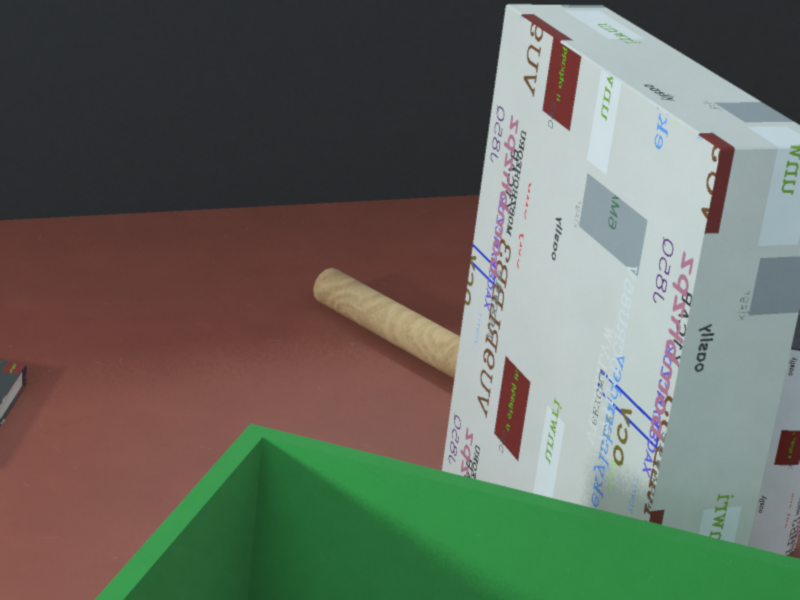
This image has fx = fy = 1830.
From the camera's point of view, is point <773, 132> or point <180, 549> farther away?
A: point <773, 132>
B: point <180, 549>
A
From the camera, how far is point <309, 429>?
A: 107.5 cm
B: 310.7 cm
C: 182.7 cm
A
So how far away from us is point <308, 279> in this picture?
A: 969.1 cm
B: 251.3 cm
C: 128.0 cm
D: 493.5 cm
C
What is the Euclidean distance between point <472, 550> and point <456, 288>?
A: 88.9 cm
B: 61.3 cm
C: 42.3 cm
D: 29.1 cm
B
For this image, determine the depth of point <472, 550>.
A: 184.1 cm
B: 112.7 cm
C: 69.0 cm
C
